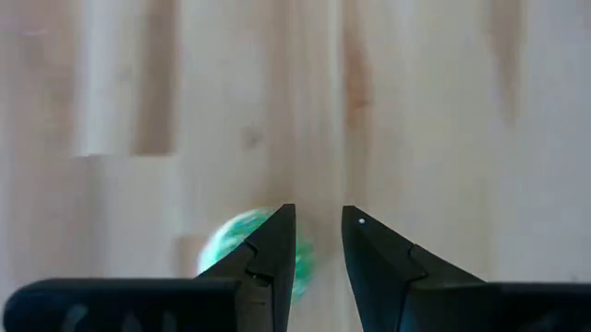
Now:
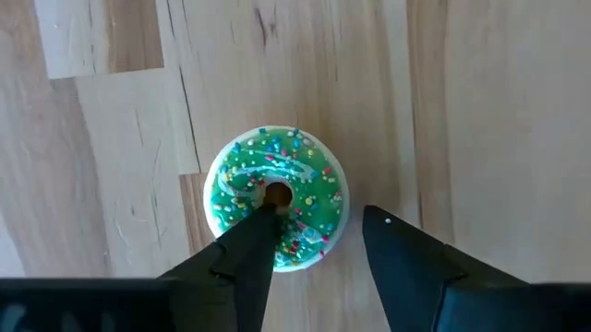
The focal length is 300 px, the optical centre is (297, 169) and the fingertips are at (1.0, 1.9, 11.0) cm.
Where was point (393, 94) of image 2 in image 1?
[334, 187]
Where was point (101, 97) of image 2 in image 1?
[121, 173]
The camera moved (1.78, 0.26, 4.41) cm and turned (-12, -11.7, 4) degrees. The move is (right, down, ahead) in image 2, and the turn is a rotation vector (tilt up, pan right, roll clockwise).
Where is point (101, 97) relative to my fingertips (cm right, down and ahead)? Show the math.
Match in image 1: (121, 173)
Lens distortion: small
Corrected for the turn = (121, 173) rotated by (12, 11.7, -4) degrees = (192, 121)
Parallax in x = 192 - 101 = 91 px
Pixels from centre = 192 - 297 = -105 px
Depth = (focal length * move right - pixels from centre * move ahead) / parallax = (300 * 1.78 - (-105) * 4.41) / 91 = (534 - (-463.05)) / 91 = 997.05 / 91 = 11.0 cm
Right of the camera = (x - centre x) * depth / focal length = (101 - 297) * 11.0 / 300 = -7.2 cm
Down from the camera = (y - centre y) * depth / focal length = (97 - 169) * 11.0 / 300 = -2.6 cm
From the fingertips = (right, down, depth) - fingertips = (-7.2, -2.6, 11.0) - (1.0, 1.9, 11.0) = (-8.2, -4.5, 0.0) cm
Between the fingers? no
